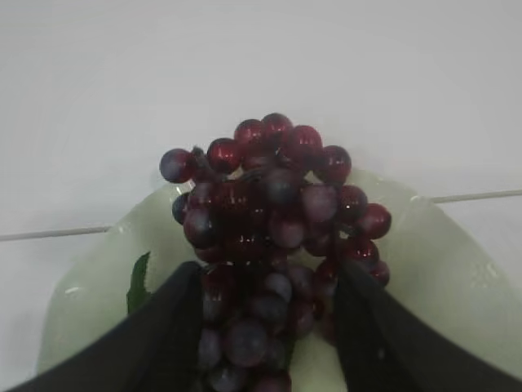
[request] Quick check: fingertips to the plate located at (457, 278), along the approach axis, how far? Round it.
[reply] Looks like 7 centimetres.
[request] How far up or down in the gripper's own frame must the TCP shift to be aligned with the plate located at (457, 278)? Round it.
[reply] Go 5 centimetres down.
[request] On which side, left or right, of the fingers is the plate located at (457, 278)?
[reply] My answer: right.
